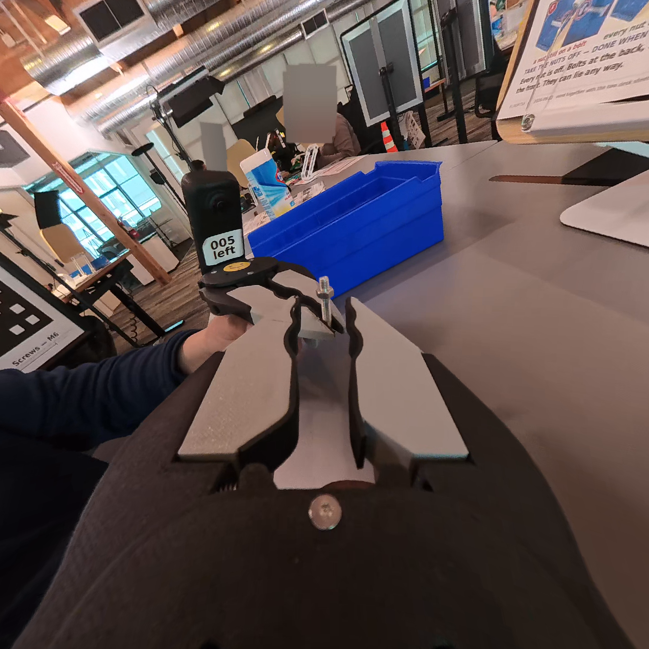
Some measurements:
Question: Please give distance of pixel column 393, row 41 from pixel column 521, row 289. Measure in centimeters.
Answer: Measured in 3D, the distance from pixel column 393, row 41 to pixel column 521, row 289 is 122.7 centimeters.

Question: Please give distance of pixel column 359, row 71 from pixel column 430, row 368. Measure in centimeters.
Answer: Measured in 3D, the distance from pixel column 359, row 71 to pixel column 430, row 368 is 141.5 centimeters.

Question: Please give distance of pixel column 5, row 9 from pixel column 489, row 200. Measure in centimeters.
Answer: Measured in 3D, the distance from pixel column 5, row 9 to pixel column 489, row 200 is 487.0 centimeters.

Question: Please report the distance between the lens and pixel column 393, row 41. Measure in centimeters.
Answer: Pixel column 393, row 41 lies at roughly 98.5 centimeters from the camera.

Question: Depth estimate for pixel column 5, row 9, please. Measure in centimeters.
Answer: The camera is separated from pixel column 5, row 9 by 261.1 centimeters.

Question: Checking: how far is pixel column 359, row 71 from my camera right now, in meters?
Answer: Measured from the camera, pixel column 359, row 71 is 1.072 meters away.

